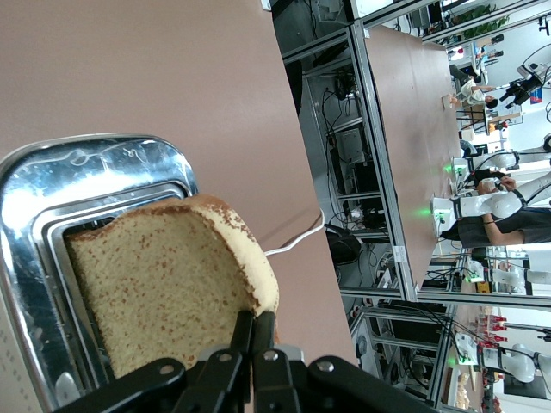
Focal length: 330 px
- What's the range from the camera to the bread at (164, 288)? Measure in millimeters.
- 179 mm.
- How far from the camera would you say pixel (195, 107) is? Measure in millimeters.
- 533 mm.
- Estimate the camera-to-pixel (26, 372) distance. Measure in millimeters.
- 188 mm.
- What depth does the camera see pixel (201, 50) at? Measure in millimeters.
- 554 mm.
